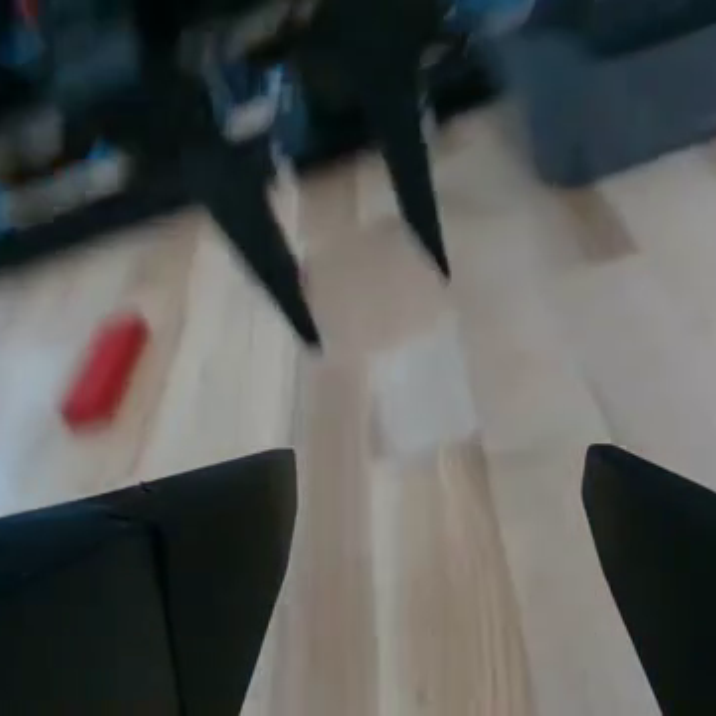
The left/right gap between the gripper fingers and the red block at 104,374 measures 16 cm left.
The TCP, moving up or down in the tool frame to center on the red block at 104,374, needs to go 7 cm down.
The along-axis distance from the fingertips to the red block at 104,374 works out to 22 cm.
